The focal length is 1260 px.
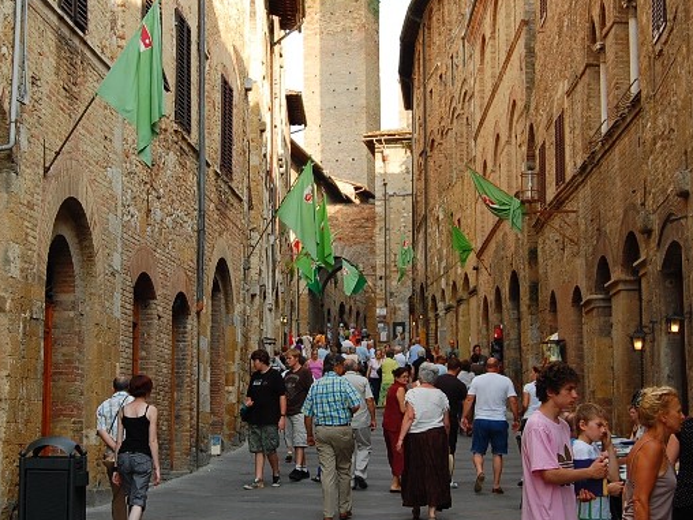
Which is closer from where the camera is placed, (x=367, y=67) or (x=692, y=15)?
(x=692, y=15)

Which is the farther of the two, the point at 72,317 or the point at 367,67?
the point at 367,67

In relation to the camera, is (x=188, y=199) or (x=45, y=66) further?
(x=188, y=199)

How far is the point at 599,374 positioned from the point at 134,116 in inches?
394

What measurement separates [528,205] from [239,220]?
6.01 metres

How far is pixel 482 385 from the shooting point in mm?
14574

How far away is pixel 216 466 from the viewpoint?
19.0 metres

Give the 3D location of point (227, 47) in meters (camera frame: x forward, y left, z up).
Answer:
(22.53, 2.13, 3.80)

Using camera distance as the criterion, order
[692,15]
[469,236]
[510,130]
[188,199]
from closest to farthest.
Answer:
[692,15] < [188,199] < [510,130] < [469,236]

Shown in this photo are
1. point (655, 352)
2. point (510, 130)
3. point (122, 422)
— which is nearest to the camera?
point (122, 422)

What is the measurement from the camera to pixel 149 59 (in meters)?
12.0

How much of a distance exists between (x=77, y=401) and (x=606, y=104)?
9.55 meters

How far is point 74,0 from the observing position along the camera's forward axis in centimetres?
1291

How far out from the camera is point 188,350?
744 inches

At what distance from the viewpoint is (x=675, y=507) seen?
23.5ft

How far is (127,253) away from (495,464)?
4.98m

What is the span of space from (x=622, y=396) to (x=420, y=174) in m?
31.6

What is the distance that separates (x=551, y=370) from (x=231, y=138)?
16.7 metres

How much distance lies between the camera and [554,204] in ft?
75.7

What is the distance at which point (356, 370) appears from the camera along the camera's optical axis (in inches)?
751

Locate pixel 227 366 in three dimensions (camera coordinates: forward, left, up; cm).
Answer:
(2206, 209, -187)

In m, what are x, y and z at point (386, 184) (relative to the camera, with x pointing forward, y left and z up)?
(58.73, -1.86, 3.48)

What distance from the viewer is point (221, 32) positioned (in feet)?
72.0
